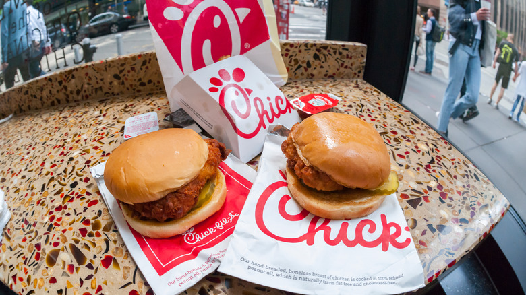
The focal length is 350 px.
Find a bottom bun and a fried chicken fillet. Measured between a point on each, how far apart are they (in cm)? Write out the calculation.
Bottom bun: pixel (183, 221), depth ≈ 34.2 cm
Fried chicken fillet: pixel (183, 193), depth ≈ 34.1 cm
Gap in the image plane ≈ 2.8 cm
Depth gap = 34.2 − 34.1 = 0.1 cm
Straight-line distance = √(gap in the image plane² + depth gap²) = √(2.8² + 0.1²) = 2.8 cm
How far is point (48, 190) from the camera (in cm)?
41.0
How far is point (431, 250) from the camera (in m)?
0.335
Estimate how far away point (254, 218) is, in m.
0.342
